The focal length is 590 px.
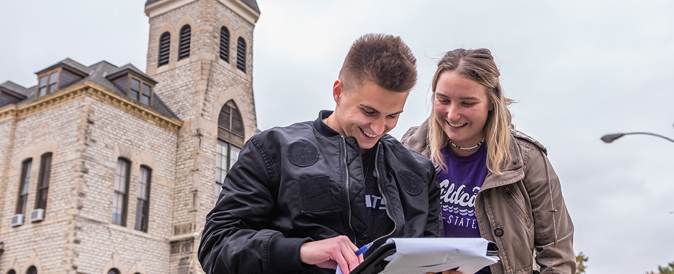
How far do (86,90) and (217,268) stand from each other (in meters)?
20.9

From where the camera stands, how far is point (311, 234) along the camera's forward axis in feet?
7.39

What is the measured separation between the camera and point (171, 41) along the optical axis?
2634 centimetres

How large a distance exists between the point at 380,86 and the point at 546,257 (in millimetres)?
1543

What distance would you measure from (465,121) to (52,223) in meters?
20.0

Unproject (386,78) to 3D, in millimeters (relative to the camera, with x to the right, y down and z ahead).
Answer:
(197, -233, 2406)

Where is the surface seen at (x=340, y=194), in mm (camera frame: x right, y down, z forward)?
(10, 222, 2304)

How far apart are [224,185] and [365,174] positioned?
23.6 inches

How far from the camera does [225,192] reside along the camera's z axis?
2.29m

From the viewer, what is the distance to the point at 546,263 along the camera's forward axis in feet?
10.6

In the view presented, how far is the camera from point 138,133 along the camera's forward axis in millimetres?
22737

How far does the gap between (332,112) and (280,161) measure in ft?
1.83

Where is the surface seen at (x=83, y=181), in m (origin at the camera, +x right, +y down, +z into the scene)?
(-8.86, 1.56, 20.18)

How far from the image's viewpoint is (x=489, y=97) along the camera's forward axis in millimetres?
3467

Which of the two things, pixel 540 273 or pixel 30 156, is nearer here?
pixel 540 273

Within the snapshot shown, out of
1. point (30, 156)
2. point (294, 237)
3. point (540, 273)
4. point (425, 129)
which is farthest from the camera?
point (30, 156)

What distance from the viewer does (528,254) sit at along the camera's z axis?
10.7 ft

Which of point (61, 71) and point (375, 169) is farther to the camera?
point (61, 71)

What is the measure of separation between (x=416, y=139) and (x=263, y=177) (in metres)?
1.70

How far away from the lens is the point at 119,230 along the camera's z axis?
21.2m

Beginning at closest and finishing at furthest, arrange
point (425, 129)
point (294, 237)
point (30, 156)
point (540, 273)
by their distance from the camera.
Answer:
point (294, 237), point (540, 273), point (425, 129), point (30, 156)

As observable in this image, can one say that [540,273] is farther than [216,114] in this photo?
No

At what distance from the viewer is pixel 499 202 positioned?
3.33 metres
